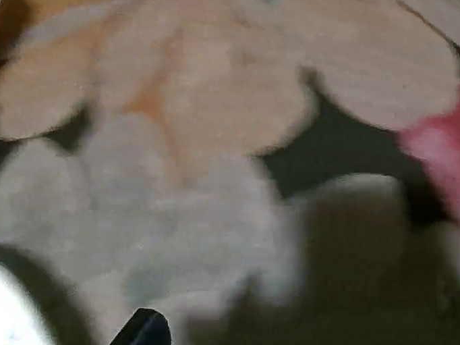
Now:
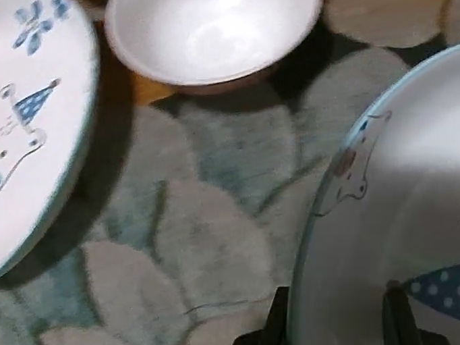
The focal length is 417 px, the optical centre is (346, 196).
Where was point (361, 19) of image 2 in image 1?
[18, 116]
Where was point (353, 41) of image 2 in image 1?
[9, 142]
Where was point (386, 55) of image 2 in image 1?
[34, 145]
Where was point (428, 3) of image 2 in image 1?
[77, 68]
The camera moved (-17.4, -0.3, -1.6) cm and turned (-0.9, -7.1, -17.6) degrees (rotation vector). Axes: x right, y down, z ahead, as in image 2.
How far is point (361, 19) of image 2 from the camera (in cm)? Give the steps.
In image 1: (18, 116)
Lens distortion: too large to triangulate
Depth by eye ≈ 24.7 cm
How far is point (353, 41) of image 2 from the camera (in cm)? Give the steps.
In image 1: (9, 142)
Lens distortion: too large to triangulate
Depth by eye ≈ 24.1 cm
